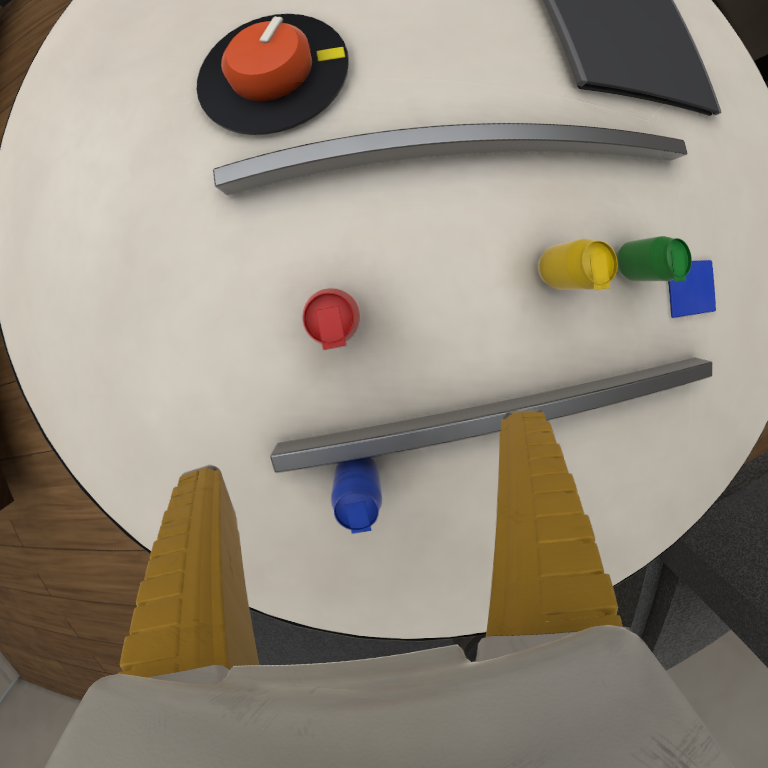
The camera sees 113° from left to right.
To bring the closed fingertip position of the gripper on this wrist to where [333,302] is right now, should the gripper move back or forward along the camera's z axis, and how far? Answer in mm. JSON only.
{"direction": "forward", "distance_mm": 59}

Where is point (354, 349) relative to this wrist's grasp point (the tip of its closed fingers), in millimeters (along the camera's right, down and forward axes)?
(-13, -64, 134)

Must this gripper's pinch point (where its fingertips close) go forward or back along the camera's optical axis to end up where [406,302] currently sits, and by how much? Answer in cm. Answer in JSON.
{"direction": "forward", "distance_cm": 12.8}

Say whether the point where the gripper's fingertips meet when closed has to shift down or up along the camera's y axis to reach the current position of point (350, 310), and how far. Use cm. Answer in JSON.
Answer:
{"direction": "up", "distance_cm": 8.0}

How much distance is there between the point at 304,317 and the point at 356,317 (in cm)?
3.1

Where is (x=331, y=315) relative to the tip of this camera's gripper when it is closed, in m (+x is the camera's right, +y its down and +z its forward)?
(-0.021, -0.077, 0.059)

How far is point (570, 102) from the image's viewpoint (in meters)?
0.26

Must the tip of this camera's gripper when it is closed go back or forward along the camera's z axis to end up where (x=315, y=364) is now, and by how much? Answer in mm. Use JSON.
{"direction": "forward", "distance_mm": 135}

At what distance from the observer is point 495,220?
0.924 feet

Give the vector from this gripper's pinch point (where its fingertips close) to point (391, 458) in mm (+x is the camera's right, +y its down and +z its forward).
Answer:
(15, 24, 154)

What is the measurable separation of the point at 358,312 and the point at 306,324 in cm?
3.3

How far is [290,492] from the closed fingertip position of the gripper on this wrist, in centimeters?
18.1

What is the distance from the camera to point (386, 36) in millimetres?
241

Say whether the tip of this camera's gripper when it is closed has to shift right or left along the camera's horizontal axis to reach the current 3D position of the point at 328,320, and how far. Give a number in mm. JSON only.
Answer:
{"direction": "left", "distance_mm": 23}

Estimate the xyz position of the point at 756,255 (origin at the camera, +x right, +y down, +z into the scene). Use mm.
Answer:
(446, -154, 296)

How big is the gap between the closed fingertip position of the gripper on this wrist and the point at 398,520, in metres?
0.19

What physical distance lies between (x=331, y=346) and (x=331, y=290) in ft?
0.11

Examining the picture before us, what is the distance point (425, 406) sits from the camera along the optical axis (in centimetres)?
31.0

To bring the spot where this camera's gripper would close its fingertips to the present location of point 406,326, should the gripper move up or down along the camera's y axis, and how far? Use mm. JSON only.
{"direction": "up", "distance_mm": 81}

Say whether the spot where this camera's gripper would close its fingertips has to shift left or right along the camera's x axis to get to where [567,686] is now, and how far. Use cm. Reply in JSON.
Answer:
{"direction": "right", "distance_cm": 3.0}
